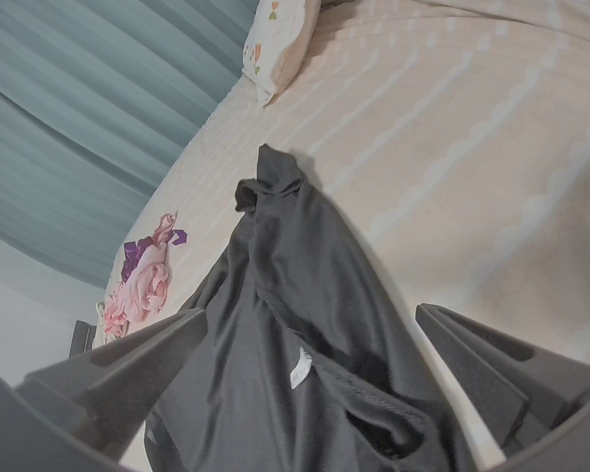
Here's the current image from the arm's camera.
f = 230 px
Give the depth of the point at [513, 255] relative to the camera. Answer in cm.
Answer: Its depth is about 10.8 cm.
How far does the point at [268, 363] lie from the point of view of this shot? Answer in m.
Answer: About 0.203 m.
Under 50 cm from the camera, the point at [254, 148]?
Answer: Yep.
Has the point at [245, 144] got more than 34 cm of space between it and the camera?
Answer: Yep.
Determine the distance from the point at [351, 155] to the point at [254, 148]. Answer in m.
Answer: 0.247 m or so.
